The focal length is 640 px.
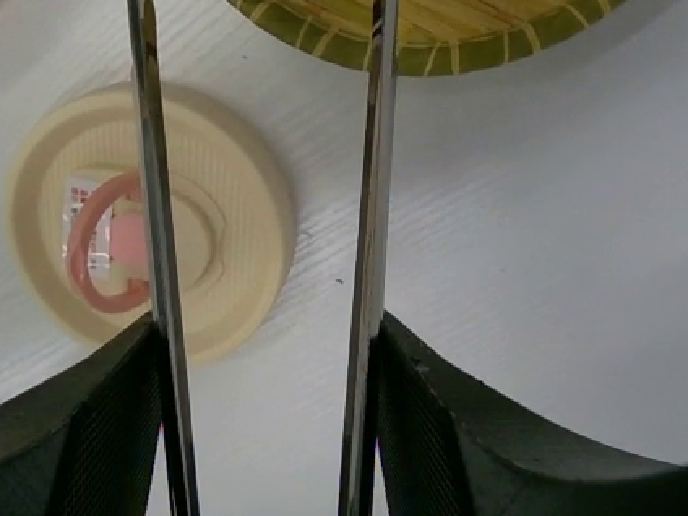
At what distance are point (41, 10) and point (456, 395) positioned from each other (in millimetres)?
214

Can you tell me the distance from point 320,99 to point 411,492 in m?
0.16

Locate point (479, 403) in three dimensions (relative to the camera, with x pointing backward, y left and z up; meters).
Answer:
(-0.096, -0.020, -0.021)

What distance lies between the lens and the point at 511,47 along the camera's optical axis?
198 mm

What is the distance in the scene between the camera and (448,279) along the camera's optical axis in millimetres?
254

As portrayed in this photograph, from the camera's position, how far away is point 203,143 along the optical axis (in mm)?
227

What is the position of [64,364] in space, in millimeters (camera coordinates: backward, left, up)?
(-288, 131, -50)

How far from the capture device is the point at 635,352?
260 mm

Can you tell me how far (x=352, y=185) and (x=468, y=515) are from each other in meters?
0.18

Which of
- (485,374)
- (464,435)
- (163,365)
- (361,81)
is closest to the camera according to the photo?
(464,435)

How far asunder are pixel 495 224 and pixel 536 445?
0.560ft

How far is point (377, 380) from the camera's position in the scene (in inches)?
5.18

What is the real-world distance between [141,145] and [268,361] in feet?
0.35

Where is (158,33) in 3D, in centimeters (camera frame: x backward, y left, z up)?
(-22.5, 6.8, 8.2)

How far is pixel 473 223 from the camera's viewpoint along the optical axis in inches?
9.61

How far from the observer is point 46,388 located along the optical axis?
0.10m

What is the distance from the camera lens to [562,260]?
0.25 meters

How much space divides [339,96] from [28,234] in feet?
0.45

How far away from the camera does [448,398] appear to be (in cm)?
9.6

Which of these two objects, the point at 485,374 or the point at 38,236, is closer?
the point at 38,236

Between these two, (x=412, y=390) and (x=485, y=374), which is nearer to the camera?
(x=412, y=390)

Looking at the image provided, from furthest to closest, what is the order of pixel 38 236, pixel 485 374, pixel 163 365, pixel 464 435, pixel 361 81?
1. pixel 485 374
2. pixel 38 236
3. pixel 361 81
4. pixel 163 365
5. pixel 464 435

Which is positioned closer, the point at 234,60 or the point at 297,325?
the point at 234,60
